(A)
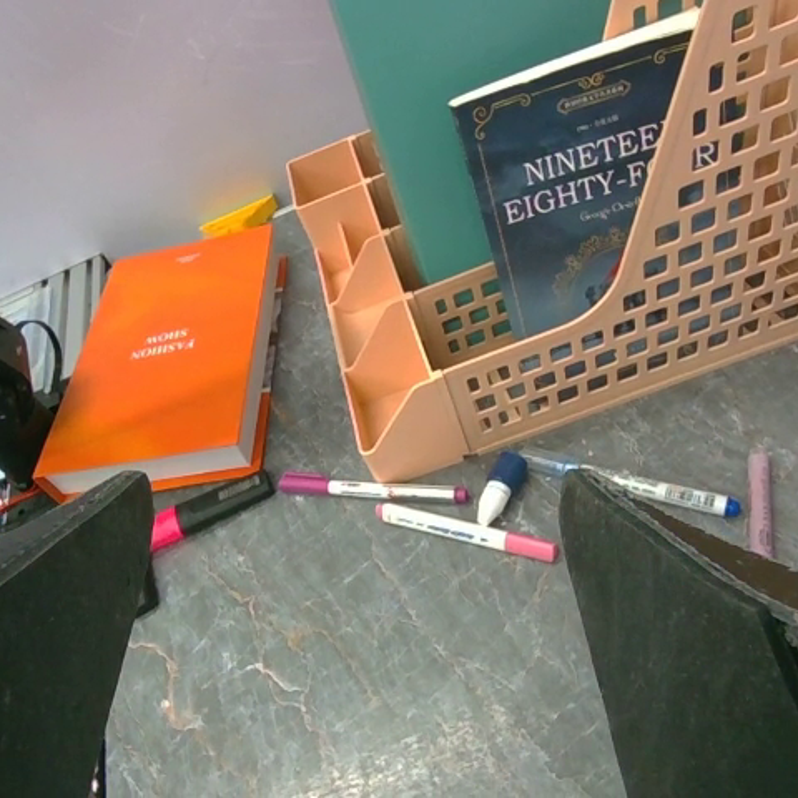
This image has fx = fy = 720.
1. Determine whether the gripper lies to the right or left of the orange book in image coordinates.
Right.
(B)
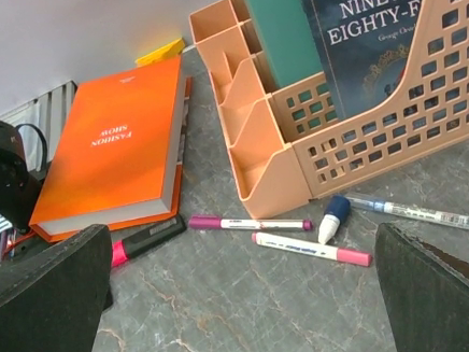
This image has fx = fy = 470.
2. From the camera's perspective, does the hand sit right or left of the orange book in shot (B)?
Right.
